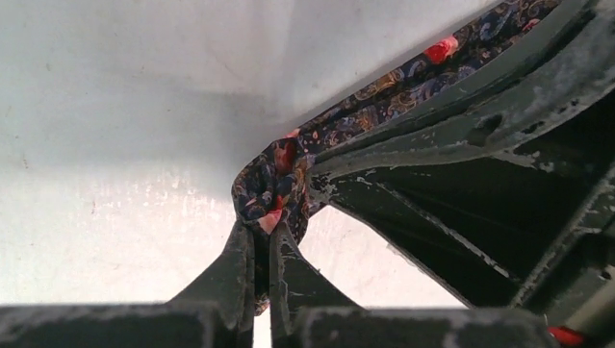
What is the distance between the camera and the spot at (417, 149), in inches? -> 5
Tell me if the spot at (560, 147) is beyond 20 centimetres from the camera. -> No.
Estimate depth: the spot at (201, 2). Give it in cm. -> 15
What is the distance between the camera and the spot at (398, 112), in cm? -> 19
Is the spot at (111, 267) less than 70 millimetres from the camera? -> No.
